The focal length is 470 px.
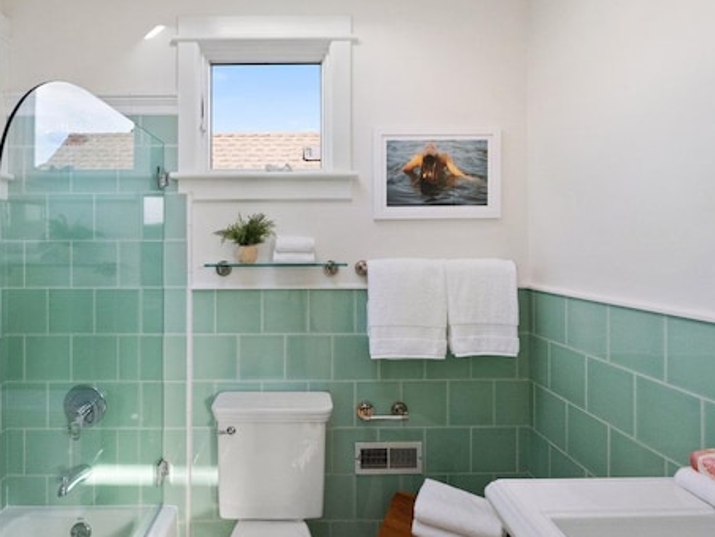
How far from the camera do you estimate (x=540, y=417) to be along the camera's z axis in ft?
6.36

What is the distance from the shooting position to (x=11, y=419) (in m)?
0.95

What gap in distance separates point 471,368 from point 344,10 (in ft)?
4.99

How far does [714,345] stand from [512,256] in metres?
0.86

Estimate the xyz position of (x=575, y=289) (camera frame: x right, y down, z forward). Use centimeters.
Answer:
(72, 7, 169)

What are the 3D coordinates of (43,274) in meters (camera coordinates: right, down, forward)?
(-0.75, 0.01, 1.05)

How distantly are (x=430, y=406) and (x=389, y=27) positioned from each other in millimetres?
1527

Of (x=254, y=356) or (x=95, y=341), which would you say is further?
(x=254, y=356)

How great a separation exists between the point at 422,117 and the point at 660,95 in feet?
2.70

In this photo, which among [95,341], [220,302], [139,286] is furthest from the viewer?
[220,302]

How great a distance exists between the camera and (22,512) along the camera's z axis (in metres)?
0.99

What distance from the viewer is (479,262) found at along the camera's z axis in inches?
73.3

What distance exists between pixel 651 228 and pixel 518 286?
685 millimetres

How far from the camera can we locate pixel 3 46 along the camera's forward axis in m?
1.67

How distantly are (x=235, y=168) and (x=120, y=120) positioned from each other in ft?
1.81

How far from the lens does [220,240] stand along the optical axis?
1839mm

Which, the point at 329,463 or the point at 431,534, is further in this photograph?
the point at 329,463

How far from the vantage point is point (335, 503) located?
1918 mm

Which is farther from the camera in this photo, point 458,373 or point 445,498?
point 458,373

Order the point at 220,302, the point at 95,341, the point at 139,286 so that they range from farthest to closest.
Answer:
the point at 220,302 > the point at 139,286 > the point at 95,341

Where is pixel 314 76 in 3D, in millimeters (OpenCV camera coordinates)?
(-184, -805, 1929)

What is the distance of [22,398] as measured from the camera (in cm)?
98

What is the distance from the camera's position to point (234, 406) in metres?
1.72
